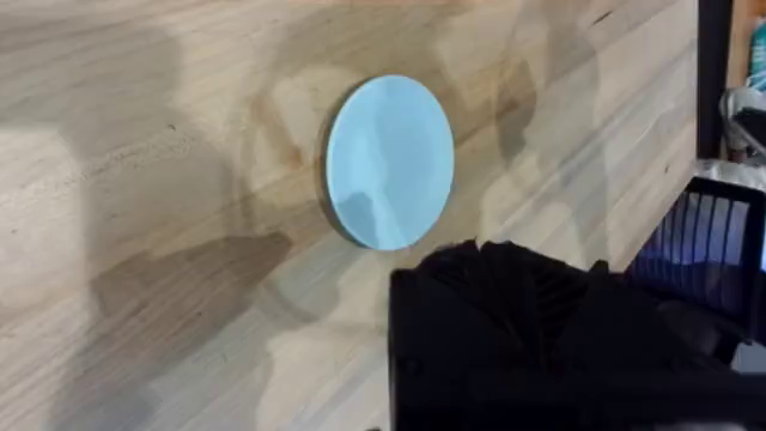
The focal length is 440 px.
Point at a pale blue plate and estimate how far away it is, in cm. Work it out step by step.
Location: (389, 147)
Edge pixels: (383, 249), (397, 75)
Apparent span = √((397 - 383)² + (249 - 75)²) = 175 px
Physical span ≈ 11.6 cm
Distance from the camera = focal length × physical span / apparent span = 440 × 11.6 / 175 = 29.2 cm
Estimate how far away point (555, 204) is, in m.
0.462
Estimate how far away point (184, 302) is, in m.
0.221
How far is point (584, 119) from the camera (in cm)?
47.9
